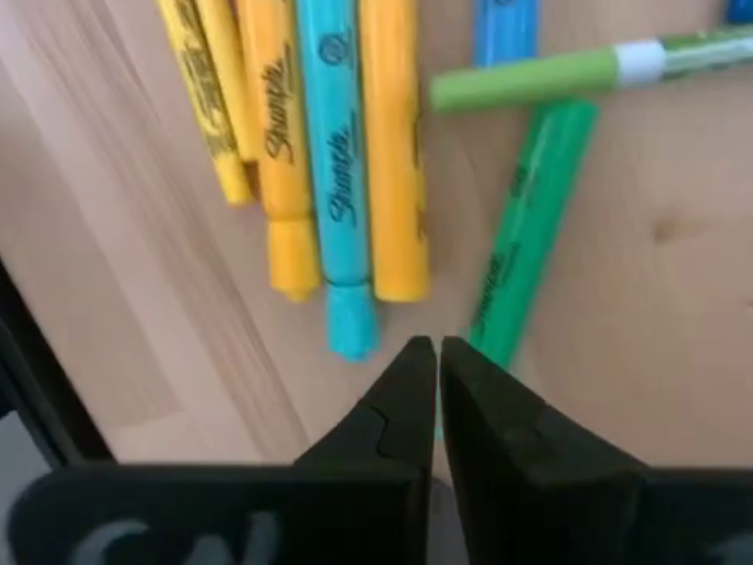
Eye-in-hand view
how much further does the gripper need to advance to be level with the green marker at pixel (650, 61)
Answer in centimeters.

4.5 centimeters or so.

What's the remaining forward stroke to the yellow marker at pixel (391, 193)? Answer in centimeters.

Roughly 5.9 centimeters.

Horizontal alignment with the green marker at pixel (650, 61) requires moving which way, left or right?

right

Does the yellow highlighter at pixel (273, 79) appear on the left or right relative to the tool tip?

Left for the yellow highlighter at pixel (273, 79).

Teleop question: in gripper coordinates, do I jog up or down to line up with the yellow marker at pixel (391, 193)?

For pointing at the yellow marker at pixel (391, 193), the required vertical shift in gripper coordinates is up.

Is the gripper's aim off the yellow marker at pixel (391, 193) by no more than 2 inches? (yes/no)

yes

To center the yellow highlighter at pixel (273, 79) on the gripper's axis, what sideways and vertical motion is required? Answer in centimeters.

It's 4.7 centimeters left and 5.9 centimeters up in the gripper's frame.

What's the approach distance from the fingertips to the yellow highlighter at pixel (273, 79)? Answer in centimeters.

It's 6.9 centimeters.

